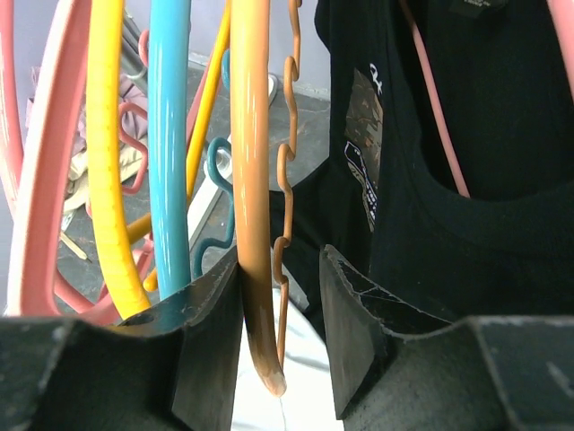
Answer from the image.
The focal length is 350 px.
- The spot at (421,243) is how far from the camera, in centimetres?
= 15.3
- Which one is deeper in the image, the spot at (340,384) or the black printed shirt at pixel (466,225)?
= black printed shirt at pixel (466,225)
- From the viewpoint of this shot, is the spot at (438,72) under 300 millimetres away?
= yes
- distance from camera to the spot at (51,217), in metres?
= 0.132
